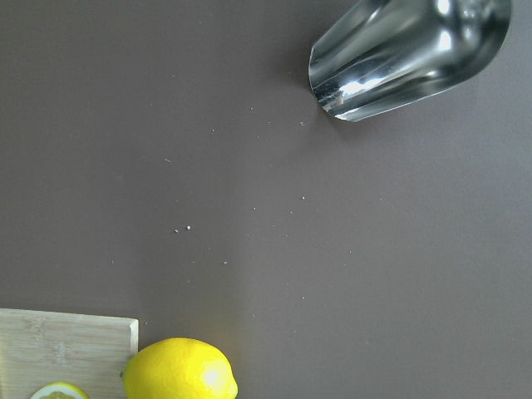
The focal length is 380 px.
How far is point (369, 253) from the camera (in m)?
0.335
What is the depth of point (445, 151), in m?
0.326
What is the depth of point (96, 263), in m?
0.345
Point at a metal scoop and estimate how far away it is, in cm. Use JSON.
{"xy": [392, 53], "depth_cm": 29.5}
